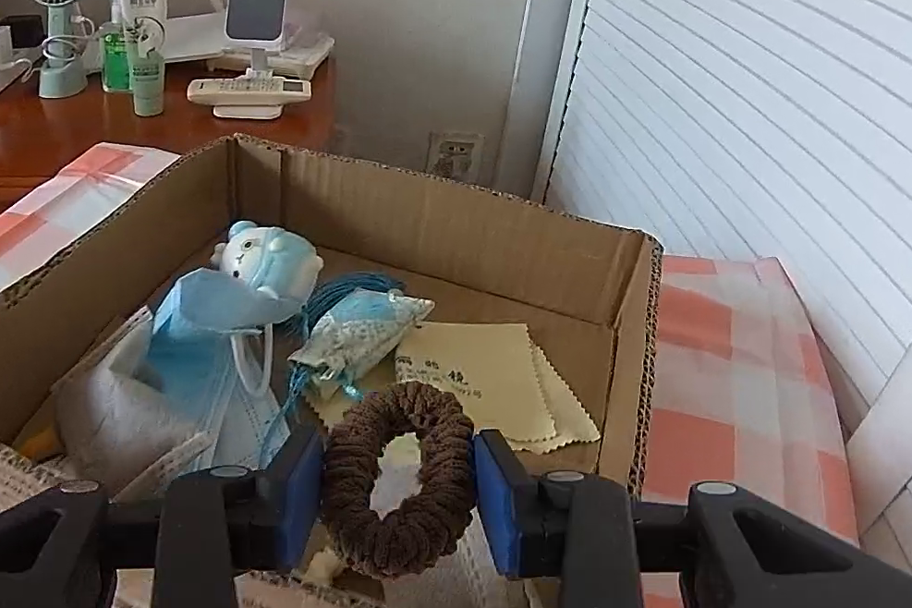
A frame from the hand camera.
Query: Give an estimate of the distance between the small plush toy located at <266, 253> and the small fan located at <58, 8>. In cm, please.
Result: roughly 60 centimetres
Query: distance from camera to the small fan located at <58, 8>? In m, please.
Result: The camera is 0.70 metres from the small fan located at <58, 8>.
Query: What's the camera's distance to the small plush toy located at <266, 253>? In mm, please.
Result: The camera is 324 millimetres from the small plush toy located at <266, 253>.
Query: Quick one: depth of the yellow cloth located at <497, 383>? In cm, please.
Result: 32 centimetres or so.
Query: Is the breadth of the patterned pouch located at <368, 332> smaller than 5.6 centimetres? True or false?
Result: true
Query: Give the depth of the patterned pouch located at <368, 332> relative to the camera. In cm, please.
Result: Approximately 31 centimetres.
